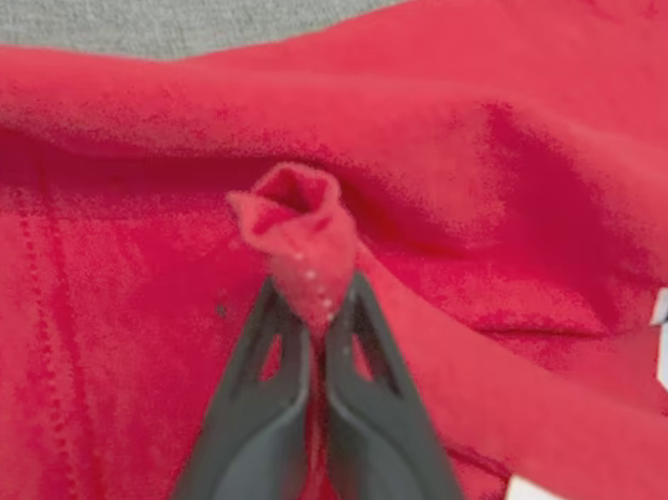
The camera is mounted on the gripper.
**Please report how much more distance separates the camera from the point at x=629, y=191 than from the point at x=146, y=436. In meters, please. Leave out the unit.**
0.022

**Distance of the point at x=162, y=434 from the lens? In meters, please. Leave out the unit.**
0.118

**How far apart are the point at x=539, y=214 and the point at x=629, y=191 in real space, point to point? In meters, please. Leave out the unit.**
0.017

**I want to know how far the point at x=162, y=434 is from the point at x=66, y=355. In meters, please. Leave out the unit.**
0.021

